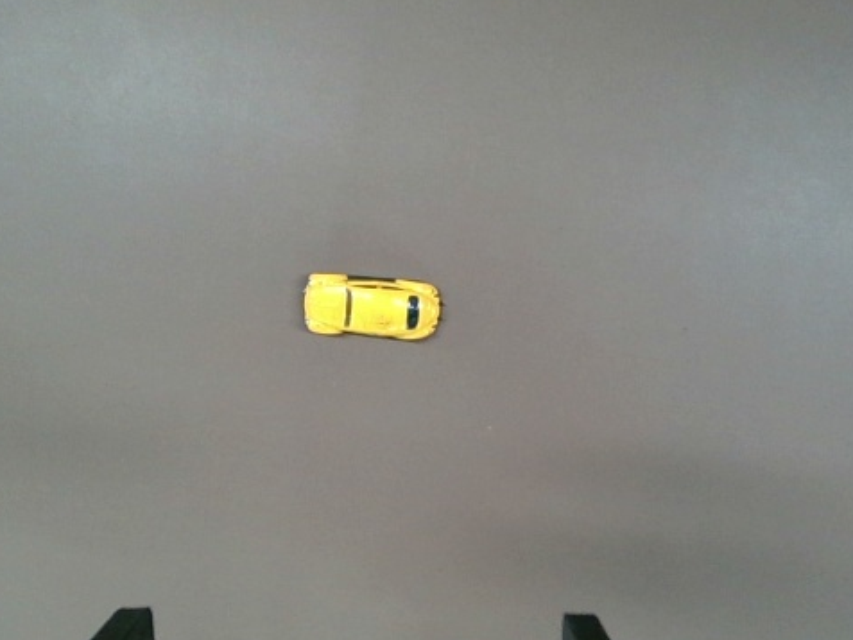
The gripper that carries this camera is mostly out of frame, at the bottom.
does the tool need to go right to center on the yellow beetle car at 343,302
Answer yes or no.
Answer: No
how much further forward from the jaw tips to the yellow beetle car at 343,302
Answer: 38.5 cm
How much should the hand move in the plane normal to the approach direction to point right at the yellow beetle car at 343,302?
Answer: Left 3.7 cm, up 7.3 cm
